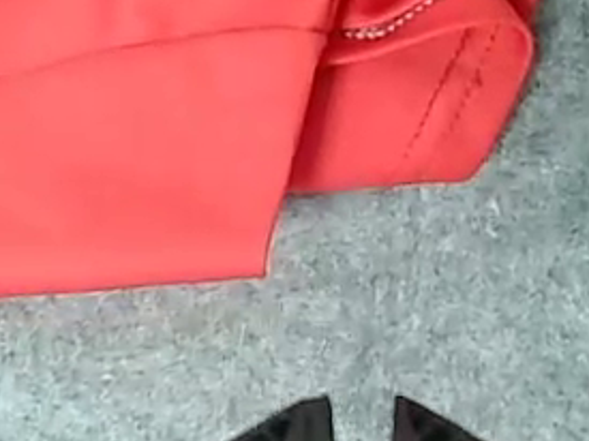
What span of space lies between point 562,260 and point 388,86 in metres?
0.06

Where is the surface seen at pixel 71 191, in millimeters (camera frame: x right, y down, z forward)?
(-48, -6, 216)

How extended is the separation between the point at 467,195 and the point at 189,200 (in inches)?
2.57

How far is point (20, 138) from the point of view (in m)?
0.22

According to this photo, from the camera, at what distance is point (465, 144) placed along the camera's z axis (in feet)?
0.69

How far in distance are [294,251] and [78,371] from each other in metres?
0.07

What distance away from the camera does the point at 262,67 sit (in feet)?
0.67

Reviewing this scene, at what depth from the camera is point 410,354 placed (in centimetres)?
23.1

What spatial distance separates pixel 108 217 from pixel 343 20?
0.07 metres

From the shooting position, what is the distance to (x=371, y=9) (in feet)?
0.69

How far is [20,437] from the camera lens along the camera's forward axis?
259 millimetres

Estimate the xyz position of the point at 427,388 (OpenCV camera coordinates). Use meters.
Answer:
(0.032, 0.041, 0.231)

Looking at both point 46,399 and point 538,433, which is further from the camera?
point 46,399

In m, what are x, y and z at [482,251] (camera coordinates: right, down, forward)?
(0.044, 0.007, 0.225)

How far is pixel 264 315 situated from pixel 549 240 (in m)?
0.07

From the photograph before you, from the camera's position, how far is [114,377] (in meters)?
0.25

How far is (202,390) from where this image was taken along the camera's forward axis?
24.5cm

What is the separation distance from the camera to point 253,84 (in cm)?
20.5

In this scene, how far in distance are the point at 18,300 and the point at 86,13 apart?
0.08 metres

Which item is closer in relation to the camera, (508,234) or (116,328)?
(508,234)
